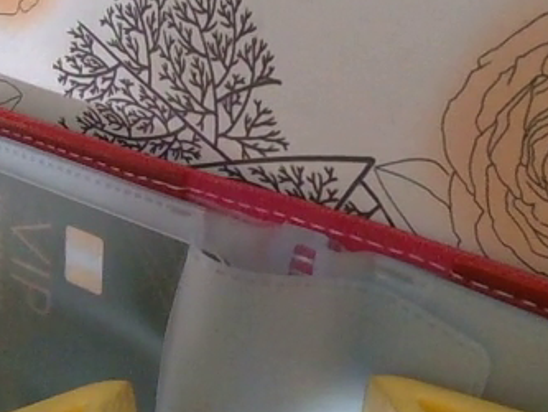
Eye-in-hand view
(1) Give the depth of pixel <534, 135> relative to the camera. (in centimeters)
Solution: Roughly 7.9 cm.
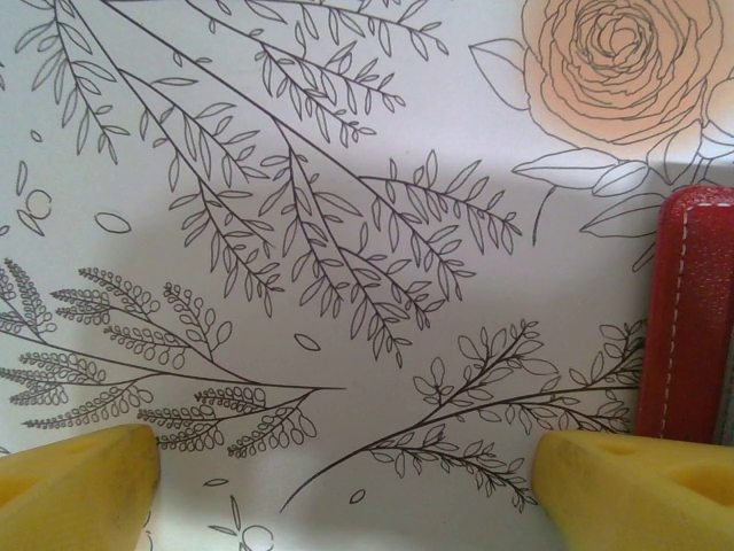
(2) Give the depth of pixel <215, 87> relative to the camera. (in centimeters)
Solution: Roughly 8.9 cm.
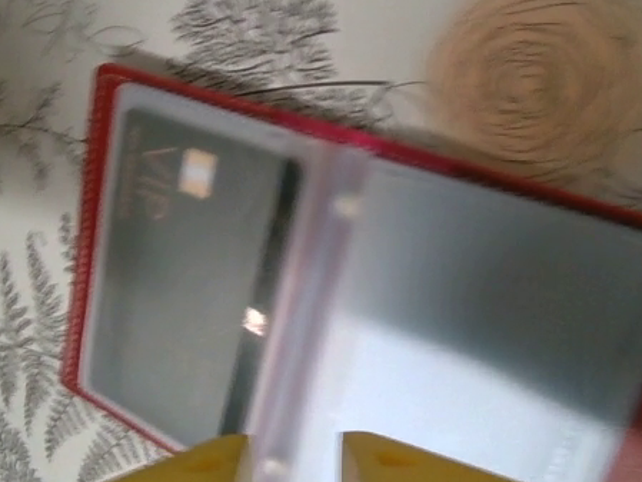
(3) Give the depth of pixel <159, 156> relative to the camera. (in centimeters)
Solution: Roughly 14.0 cm.
